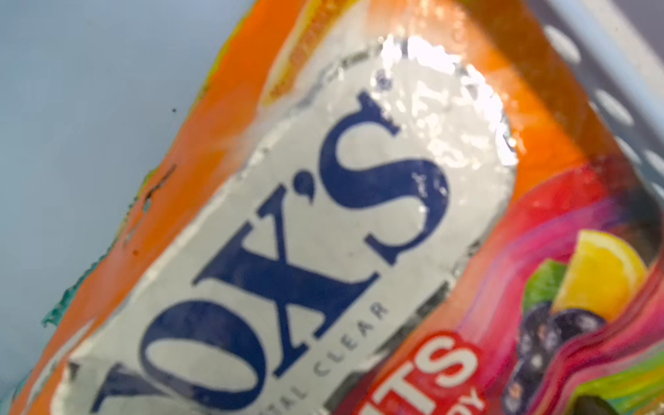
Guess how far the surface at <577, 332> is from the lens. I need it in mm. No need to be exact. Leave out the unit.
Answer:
78
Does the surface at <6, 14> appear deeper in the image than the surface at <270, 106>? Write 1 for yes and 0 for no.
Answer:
1
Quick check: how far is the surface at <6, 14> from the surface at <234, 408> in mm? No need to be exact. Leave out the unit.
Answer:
121
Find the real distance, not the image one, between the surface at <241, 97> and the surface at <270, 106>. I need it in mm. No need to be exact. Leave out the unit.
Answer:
8
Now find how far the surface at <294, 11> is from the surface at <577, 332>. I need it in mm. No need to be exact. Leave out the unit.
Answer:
72
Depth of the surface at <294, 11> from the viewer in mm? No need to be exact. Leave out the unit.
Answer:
67
